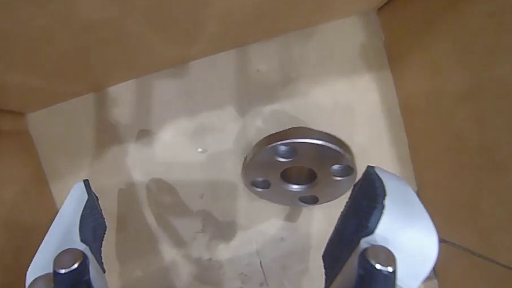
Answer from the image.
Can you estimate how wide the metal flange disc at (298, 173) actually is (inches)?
2.2
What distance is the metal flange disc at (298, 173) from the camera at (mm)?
148
